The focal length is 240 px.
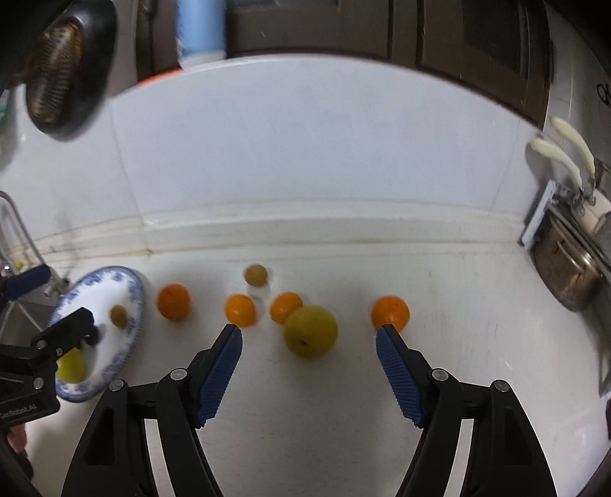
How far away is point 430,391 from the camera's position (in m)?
0.066

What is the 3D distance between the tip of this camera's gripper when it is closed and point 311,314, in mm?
63

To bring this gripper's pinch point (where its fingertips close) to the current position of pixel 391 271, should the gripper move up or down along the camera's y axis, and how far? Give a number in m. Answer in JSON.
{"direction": "up", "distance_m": 0.025}

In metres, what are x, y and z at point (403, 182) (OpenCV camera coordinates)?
(0.125, -0.108, 0.284)

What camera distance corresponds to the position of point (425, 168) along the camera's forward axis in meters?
0.269

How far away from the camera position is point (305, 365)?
0.203 m

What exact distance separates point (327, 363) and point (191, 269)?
0.690 ft

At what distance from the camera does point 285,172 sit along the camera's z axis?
267 millimetres

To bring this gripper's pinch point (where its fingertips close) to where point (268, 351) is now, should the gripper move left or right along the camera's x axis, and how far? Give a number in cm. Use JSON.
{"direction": "left", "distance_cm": 4.0}

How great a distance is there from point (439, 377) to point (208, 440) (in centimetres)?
18.6

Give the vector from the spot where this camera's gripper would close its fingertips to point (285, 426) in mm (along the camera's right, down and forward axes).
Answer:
(-21, 98, 30)

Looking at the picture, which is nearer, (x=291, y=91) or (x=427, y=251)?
(x=291, y=91)

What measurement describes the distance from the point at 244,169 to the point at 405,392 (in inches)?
10.66

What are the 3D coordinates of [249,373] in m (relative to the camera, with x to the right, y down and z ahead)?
(-0.055, 0.101, 0.194)

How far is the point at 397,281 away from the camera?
11.07 inches

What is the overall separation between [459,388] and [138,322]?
28.6 centimetres

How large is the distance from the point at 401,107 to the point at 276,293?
263 millimetres

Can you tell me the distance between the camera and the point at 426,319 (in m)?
0.239

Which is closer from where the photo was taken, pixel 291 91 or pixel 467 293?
pixel 291 91

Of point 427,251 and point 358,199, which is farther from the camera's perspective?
point 427,251

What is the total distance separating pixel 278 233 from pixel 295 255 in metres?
0.038

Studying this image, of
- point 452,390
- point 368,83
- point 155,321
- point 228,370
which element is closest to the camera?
point 452,390

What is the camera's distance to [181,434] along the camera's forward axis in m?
0.045

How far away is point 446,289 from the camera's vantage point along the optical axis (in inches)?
10.71

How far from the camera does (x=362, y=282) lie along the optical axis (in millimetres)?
280

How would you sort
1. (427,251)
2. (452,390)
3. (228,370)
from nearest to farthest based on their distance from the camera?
(452,390) < (228,370) < (427,251)

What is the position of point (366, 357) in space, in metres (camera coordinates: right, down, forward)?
(0.055, 0.091, 0.208)
